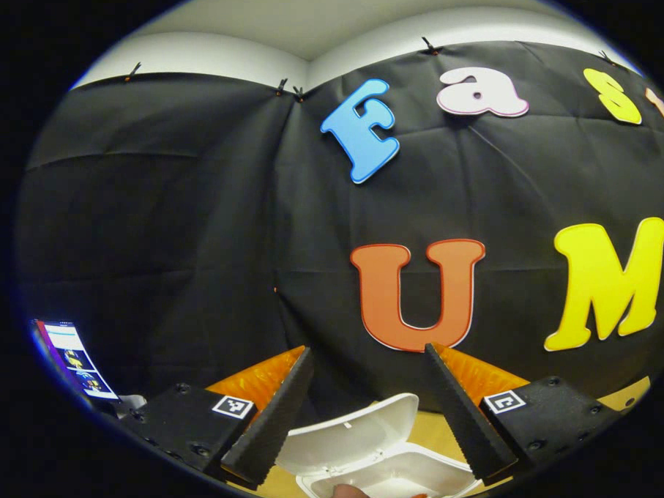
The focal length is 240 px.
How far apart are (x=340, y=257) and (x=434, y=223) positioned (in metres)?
0.261

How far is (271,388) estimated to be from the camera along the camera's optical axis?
91 millimetres

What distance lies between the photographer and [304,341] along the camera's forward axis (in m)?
0.662

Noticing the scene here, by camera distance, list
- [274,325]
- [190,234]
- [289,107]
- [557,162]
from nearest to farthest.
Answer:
1. [557,162]
2. [190,234]
3. [274,325]
4. [289,107]

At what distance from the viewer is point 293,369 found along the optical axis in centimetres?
11.5

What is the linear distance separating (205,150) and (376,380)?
89.5cm

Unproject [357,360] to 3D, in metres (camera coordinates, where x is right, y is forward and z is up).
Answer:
(0.057, 0.552, -0.334)

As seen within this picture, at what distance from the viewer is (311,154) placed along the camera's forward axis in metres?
0.735

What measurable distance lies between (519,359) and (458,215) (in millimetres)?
379

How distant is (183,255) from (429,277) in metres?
0.618

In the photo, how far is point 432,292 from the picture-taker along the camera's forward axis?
45.1cm

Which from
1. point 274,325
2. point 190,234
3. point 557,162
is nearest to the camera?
point 557,162

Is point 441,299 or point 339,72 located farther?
point 339,72

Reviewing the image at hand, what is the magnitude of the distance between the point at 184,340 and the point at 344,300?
479 mm

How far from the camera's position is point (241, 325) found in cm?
62.2

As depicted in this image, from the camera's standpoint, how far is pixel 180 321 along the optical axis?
514 millimetres

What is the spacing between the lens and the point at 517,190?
0.347 m

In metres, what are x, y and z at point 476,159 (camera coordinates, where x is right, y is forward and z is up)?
(0.309, 0.406, 0.228)

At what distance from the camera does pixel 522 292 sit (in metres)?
0.329

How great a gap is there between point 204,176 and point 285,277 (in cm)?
42.9

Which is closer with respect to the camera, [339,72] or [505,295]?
[505,295]

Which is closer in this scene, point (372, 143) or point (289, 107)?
point (372, 143)

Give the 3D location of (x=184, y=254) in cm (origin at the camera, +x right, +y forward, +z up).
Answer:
(-40.6, 54.6, -1.7)
